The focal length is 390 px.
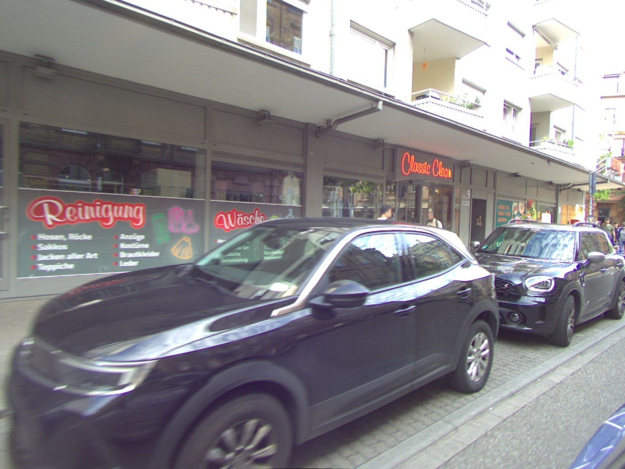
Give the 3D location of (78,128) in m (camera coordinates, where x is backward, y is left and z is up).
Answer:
(-5.83, 3.56, 1.55)

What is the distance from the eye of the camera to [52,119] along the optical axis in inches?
222

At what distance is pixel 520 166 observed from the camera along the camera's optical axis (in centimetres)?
1475

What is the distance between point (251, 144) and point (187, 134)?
1348 mm

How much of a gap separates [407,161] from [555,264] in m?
6.25

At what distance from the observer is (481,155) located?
1277 cm

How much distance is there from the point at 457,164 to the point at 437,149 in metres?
1.63

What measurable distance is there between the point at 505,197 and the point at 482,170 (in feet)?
7.00

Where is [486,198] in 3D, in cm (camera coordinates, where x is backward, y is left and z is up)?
(-1457, -650, 128)

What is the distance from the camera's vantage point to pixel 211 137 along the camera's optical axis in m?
7.27

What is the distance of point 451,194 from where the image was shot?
13.4 meters

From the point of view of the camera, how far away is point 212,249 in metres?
3.40

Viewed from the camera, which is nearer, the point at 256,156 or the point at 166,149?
the point at 256,156

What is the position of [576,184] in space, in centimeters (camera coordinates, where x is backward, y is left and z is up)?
(-1875, -1264, 231)

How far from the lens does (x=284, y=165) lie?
8.36 m

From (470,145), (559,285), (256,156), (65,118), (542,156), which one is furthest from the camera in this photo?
(542,156)

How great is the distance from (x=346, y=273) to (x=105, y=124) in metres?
4.56

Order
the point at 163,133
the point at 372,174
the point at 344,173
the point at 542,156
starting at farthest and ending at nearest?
the point at 542,156 > the point at 372,174 > the point at 344,173 > the point at 163,133

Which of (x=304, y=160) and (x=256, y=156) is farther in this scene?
(x=304, y=160)

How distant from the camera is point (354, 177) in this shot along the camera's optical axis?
9.81 metres

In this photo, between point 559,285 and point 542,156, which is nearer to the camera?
point 559,285

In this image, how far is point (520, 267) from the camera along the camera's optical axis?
5168 mm

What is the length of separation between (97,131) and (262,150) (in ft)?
10.1
